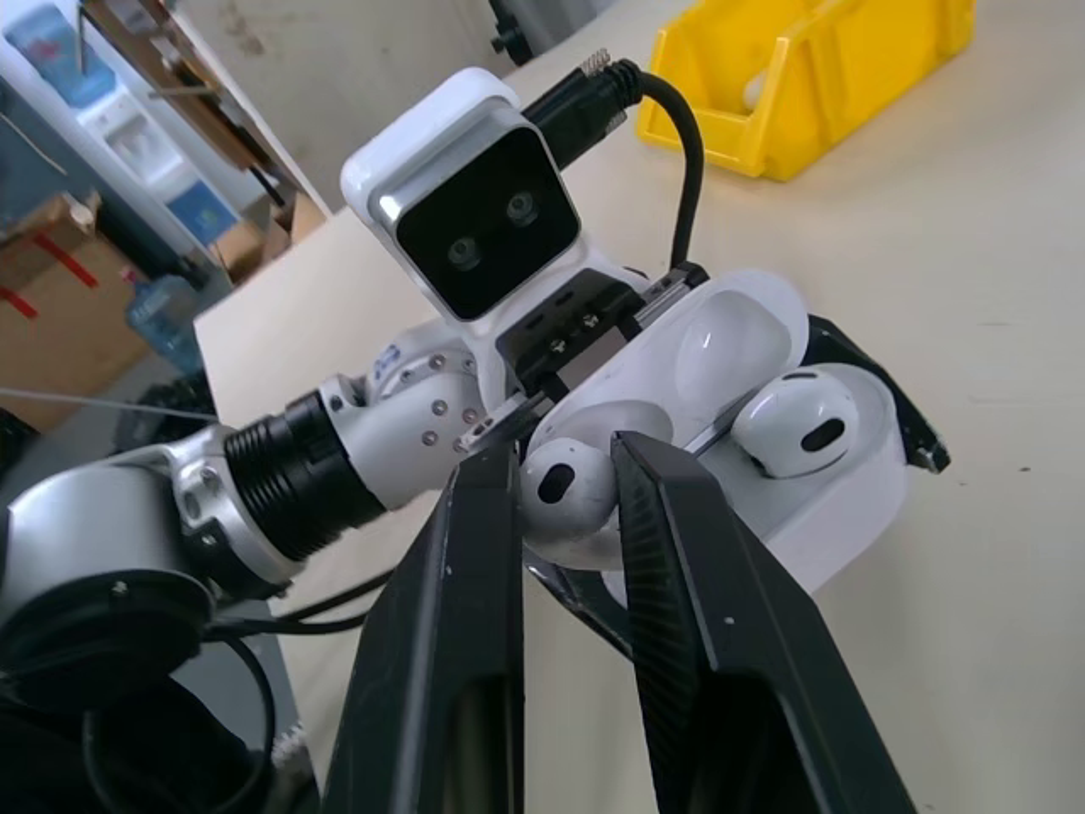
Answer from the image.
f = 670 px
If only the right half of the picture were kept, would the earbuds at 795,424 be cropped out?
no

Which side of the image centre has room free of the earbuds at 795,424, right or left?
left

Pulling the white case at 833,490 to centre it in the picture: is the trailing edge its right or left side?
right

